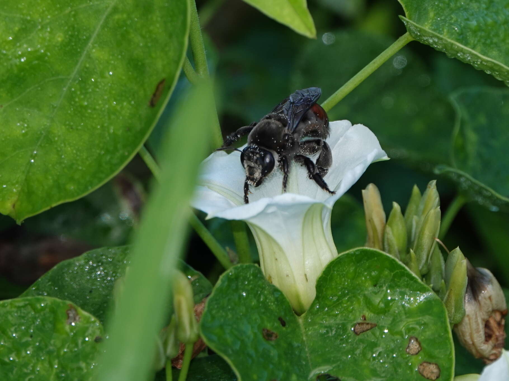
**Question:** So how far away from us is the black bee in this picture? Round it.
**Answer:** 21 cm.

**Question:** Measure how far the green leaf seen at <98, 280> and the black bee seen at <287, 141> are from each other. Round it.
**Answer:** The distance is about 5 cm.

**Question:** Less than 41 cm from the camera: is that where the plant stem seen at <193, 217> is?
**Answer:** yep

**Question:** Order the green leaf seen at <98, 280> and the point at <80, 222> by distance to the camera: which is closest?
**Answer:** Going with the green leaf seen at <98, 280>.

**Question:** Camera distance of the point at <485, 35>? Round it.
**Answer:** 20 cm from the camera.

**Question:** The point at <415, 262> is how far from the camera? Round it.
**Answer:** It's about 19 cm away.

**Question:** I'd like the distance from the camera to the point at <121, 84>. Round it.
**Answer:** 18 cm from the camera.

